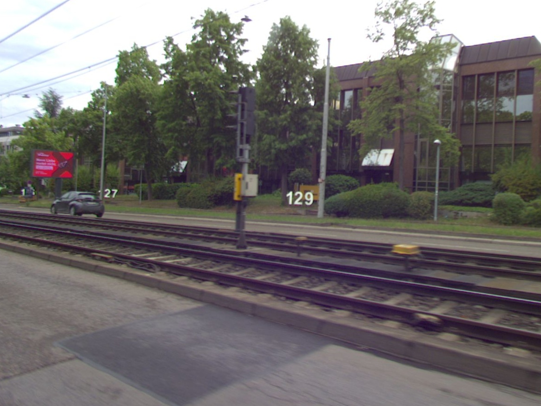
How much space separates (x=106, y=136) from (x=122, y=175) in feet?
60.1

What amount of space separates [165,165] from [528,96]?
32.8m

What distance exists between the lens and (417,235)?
18.4 metres

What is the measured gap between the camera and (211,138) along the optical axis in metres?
37.0

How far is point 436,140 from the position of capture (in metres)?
26.7

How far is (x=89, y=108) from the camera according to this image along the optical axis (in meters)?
50.8

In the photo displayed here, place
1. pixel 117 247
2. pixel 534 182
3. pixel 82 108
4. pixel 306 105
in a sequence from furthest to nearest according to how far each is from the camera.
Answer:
pixel 82 108 → pixel 306 105 → pixel 534 182 → pixel 117 247

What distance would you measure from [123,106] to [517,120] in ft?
101

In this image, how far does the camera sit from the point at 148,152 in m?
43.7

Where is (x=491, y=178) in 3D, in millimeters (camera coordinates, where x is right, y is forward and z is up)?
(14583, 29668, 1565)

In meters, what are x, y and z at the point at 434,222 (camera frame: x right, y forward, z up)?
(8.39, 23.23, -0.99)

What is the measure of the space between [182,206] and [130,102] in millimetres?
10903

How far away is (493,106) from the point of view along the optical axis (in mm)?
29051

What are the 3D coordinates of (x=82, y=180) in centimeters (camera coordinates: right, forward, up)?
(-2606, 6654, 317)

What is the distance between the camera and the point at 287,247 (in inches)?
439

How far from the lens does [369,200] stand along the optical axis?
83.6 feet

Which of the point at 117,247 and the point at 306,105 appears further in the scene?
the point at 306,105

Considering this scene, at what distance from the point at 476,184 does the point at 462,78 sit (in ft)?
24.9

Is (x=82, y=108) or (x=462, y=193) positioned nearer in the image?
(x=462, y=193)

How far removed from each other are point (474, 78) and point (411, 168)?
7325 mm

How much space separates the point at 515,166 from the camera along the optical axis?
26.0 m

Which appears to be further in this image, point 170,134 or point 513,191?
point 170,134

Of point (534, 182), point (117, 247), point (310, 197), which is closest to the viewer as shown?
point (117, 247)
